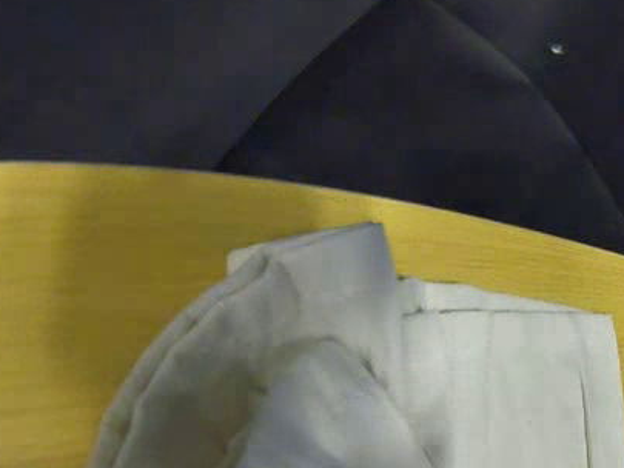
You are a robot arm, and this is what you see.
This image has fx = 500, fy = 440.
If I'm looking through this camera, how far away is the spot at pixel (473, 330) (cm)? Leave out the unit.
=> 17.9
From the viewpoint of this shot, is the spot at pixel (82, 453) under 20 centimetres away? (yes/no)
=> yes
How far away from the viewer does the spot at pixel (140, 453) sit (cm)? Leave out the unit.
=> 10.4
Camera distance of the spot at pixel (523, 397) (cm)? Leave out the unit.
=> 18.2
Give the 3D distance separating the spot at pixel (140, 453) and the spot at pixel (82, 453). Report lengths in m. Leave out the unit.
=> 0.019
